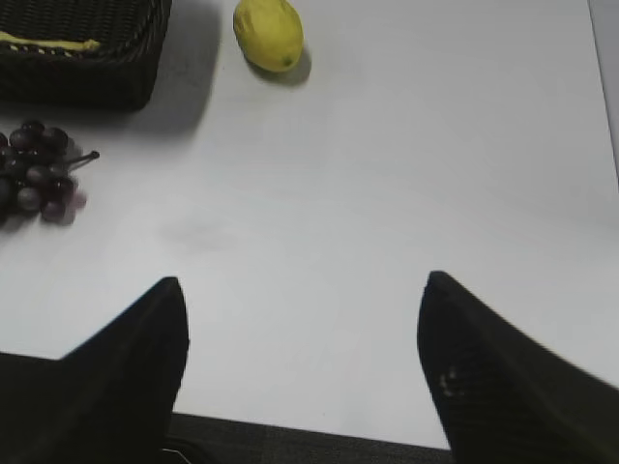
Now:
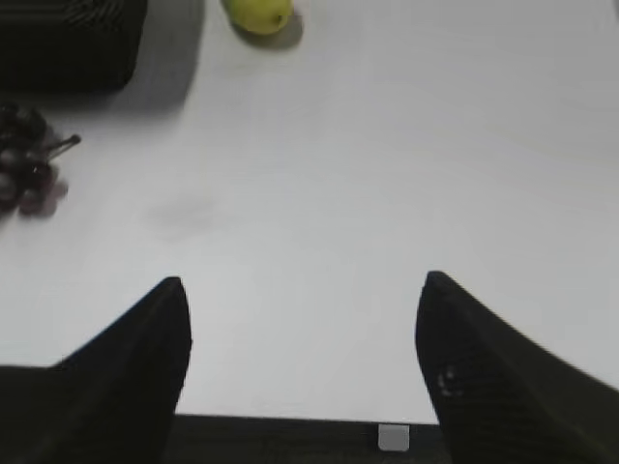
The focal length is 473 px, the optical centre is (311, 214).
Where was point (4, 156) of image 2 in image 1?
[30, 172]
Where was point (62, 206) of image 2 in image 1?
[80, 216]
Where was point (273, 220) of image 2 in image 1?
[267, 249]
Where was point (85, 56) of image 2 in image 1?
[112, 85]
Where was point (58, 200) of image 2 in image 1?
[77, 211]
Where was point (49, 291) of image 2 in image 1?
[64, 295]
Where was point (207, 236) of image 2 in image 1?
[208, 258]
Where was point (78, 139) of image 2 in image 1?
[97, 155]
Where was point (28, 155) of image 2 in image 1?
[51, 170]
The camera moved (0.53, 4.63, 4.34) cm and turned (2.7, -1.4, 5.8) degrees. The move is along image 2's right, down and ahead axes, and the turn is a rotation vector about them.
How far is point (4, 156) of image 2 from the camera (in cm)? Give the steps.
Same point in image 1: (30, 172)
Lens distortion: small
Without the rotation = (30, 172) rotated by (-2.7, 1.4, -5.8) degrees = (44, 222)
Disparity in y = 222 - 156 = 66 px
Pixels from centre = 222 - 214 = 8 px
Depth = (focal length · move down - pixels from centre · move ahead) / disparity = (473 · 4.63 - 8 · 4.34) / 66 = (2189.99 - 34.72) / 66 = 2155.27 / 66 = 32.7 cm
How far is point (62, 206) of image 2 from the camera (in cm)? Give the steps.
Same point in image 1: (80, 216)
Lens distortion: small
Without the rotation = (80, 216) rotated by (-2.7, 1.4, -5.8) degrees = (96, 261)
Disparity in y = 261 - 206 = 55 px
Pixels from centre = 261 - 214 = 47 px
Depth = (focal length · move down - pixels from centre · move ahead) / disparity = (473 · 4.63 - 47 · 4.34) / 55 = (2189.99 - 203.98) / 55 = 1986.01 / 55 = 36.1 cm
